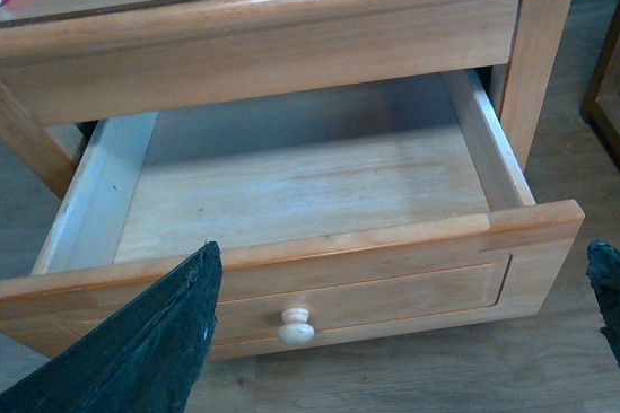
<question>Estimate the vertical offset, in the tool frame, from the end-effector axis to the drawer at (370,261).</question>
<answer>Down 12.2 centimeters</answer>
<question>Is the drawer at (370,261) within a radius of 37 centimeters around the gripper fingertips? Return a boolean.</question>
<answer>True</answer>
